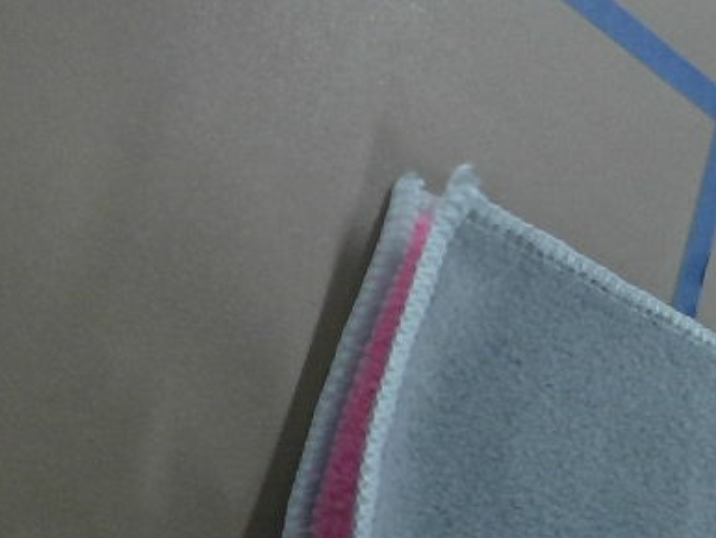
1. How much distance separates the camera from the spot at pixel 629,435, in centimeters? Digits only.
22
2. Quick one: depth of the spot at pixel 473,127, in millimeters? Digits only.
200
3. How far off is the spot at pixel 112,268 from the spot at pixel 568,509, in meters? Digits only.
0.12
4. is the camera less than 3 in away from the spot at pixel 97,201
No.
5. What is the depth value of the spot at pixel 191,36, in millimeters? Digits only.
166
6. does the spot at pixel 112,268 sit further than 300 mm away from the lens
No.
